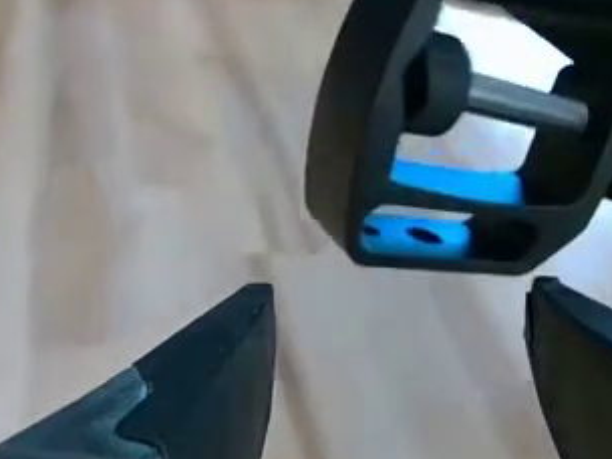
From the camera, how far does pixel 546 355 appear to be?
95mm

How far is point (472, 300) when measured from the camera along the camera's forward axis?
0.328 m

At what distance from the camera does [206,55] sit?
42.8 centimetres

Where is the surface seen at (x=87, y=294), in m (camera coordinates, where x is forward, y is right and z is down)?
(0.261, -0.085, 0.025)

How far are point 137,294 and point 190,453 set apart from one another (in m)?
0.208

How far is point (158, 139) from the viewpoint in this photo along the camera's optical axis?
0.345m

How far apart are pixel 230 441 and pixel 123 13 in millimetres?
407

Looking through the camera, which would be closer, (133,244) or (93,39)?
(133,244)

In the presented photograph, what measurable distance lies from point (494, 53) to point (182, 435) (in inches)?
22.96

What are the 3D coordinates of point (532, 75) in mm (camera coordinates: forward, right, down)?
(574, 206, -140)

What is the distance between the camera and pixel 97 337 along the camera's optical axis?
248mm

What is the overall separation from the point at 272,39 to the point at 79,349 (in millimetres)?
302

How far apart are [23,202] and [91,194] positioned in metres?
0.029

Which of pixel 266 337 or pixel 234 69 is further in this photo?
pixel 234 69

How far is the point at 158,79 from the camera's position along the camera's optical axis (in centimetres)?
38.9

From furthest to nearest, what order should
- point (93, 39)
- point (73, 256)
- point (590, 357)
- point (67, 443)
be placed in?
point (93, 39)
point (73, 256)
point (590, 357)
point (67, 443)

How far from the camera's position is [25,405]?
0.725 ft

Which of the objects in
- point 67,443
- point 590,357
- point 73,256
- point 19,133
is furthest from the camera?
point 19,133

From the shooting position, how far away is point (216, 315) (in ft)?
0.305

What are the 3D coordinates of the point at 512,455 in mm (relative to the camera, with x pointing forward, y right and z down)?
(265, 85, 92)

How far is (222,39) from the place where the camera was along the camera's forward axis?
0.451 m

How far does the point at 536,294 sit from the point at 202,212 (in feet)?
0.761

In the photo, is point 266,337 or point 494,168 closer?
point 266,337
